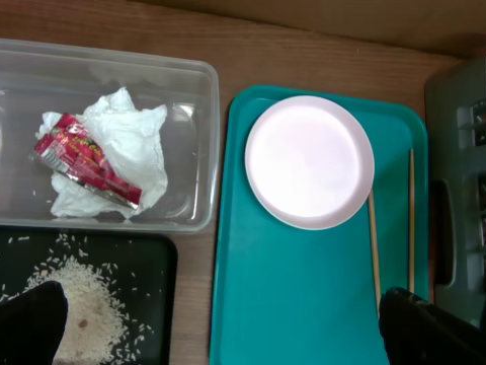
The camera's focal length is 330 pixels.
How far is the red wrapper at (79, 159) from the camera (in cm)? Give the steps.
Actual size ≈ 11.7 cm
Edges: (51, 131), (124, 204)
Size in the image = √((124 - 51)² + (204 - 131)²) = 103 px
Distance from the camera = focal length · actual size / size in the image = 330 · 11.7 / 103 = 37.5 cm
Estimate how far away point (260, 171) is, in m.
0.46
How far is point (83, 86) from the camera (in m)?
0.43
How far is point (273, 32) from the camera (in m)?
0.50
